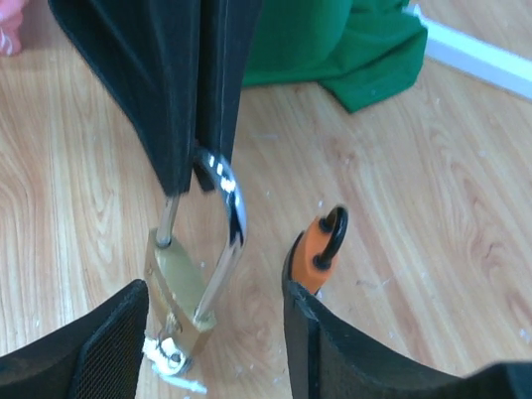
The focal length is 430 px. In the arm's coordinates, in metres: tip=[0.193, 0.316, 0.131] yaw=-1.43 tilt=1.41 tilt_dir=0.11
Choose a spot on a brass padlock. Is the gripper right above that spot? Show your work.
Brass padlock: pixel (184, 297)
Going straight down, the gripper lands at: (199, 330)
Gap right in the picture ≈ -0.007 m
Gap up in the picture ≈ 0.014 m
Picture right, in the arm's axes = (cos(yaw), sin(yaw)) = (cos(-1.43), sin(-1.43)) = (0.140, -0.990)
Picture up, in the arm's axes = (-sin(yaw), cos(yaw)) = (0.990, 0.140)
Move = gap right × picture right + gap up × picture up = -0.007 × (0.140, -0.990) + 0.014 × (0.990, 0.140) = (0.013, 0.009) m
Goal = tip + move = (0.193, 0.316) + (0.013, 0.009) = (0.206, 0.325) m
Length of the move = √(0.013² + 0.009²) = 0.016 m
Lined up (within 0.02 m)? 0.016 < 0.02, so yes
